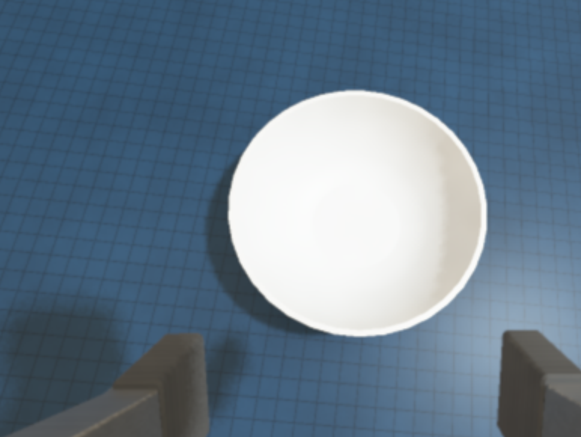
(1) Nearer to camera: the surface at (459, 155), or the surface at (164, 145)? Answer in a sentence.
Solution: Of the two, the surface at (459, 155) and the surface at (164, 145), the one nearest the camera is the surface at (459, 155).
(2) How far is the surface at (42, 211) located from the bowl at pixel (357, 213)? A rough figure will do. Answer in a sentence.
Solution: The distance of the surface at (42, 211) from the bowl at pixel (357, 213) is about 23cm.
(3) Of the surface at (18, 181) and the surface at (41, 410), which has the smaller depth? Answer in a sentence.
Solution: Depth-wise, of the surface at (18, 181) and the surface at (41, 410), the nearer is the surface at (41, 410).
